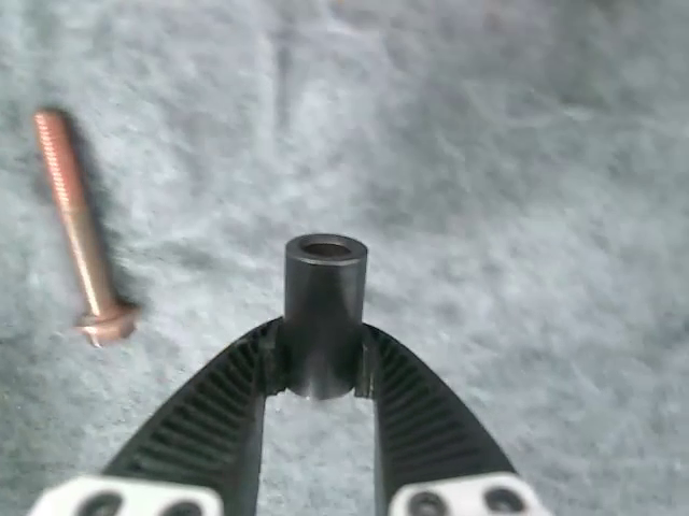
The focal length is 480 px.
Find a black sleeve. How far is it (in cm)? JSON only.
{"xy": [325, 306], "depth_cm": 10.7}
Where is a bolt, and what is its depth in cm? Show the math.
Pixel: (75, 226)
Edges: (33, 116), (116, 339)
Apparent span = √((116 − 33)² + (339 − 116)²) = 238 px
Real span ≈ 7.9 cm
Distance from the camera = focal length × real span / apparent span = 480 × 7.9 / 238 = 15.9 cm
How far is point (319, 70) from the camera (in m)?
0.143
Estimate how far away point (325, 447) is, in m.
0.192
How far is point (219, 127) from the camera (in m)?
0.150
